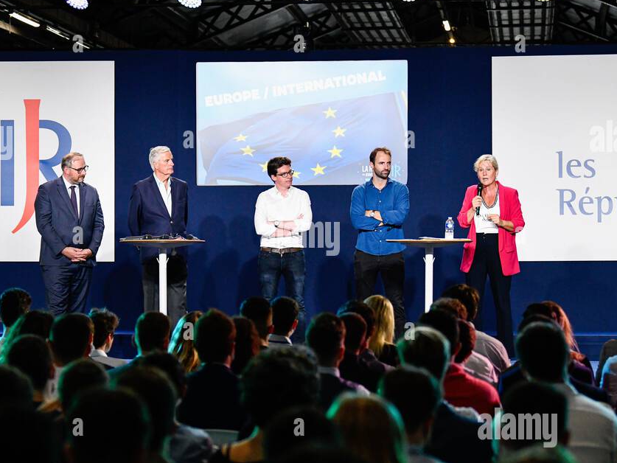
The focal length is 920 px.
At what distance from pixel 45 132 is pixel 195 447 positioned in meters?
7.10

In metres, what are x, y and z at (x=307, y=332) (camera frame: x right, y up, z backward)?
(-0.01, -0.39, -3.51)

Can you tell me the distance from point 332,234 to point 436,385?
682 cm

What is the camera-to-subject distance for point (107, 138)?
362 inches

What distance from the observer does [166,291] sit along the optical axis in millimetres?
7561

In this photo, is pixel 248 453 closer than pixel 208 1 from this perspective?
Yes

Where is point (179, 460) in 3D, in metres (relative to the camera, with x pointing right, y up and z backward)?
(-0.37, -0.65, -2.62)

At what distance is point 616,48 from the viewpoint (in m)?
9.02

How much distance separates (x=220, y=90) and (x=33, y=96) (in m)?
1.86

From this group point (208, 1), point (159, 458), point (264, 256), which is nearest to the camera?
point (159, 458)

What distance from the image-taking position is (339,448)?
1.33 m

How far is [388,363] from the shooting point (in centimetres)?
456

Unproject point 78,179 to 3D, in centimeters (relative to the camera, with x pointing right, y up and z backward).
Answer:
(-190, 43, -762)

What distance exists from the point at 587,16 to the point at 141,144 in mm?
9088

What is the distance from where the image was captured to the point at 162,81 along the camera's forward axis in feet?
30.6

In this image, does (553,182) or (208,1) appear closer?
(553,182)

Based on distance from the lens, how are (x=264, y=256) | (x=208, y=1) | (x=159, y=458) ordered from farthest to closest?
1. (x=208, y=1)
2. (x=264, y=256)
3. (x=159, y=458)

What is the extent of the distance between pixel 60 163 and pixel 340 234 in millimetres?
2877

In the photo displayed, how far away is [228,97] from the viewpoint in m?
9.15

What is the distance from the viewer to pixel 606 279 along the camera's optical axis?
8.99m

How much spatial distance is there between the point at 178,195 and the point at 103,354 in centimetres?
363

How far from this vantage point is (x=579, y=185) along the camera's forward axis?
8.93 m
